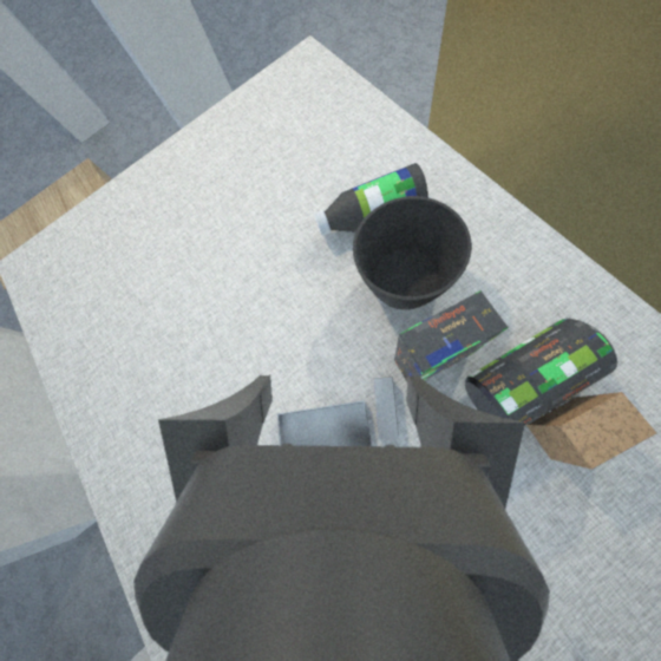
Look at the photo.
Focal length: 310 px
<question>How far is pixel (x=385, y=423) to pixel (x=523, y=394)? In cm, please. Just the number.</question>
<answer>13.5</answer>
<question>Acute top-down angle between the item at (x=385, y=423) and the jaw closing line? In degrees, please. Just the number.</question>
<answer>87</answer>
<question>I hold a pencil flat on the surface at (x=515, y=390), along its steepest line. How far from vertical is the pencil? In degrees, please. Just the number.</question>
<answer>86</answer>
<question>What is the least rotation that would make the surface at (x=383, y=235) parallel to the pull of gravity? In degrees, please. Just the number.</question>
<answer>13</answer>
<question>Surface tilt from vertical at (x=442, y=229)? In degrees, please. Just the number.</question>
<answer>11</answer>
